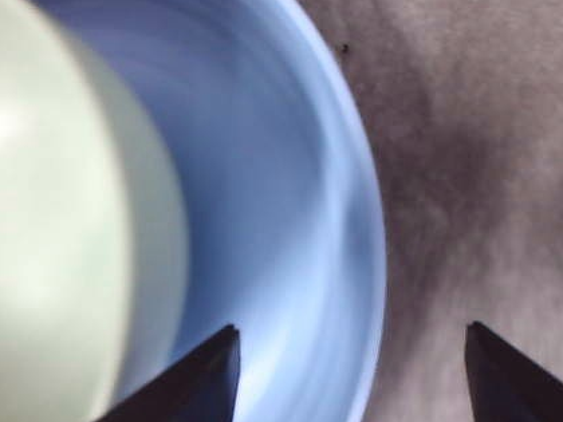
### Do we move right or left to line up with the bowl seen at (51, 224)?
left

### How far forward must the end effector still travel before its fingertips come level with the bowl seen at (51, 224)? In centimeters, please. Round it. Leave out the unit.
6

